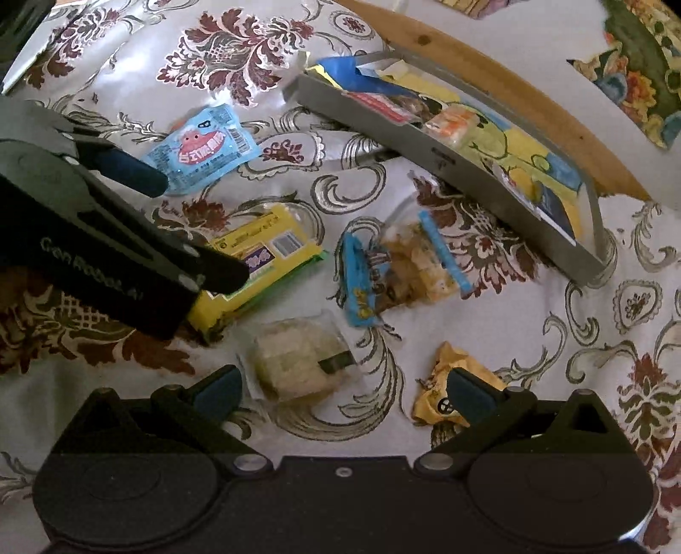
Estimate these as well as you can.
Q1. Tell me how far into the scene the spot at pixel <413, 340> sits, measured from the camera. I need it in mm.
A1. 211 mm

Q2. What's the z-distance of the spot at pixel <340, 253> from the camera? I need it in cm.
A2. 23 cm

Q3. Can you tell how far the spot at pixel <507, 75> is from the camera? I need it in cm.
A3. 34 cm

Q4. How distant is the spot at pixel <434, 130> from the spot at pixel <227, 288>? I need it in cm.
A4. 23 cm

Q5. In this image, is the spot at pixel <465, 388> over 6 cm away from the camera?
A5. yes

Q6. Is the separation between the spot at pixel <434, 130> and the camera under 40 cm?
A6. yes

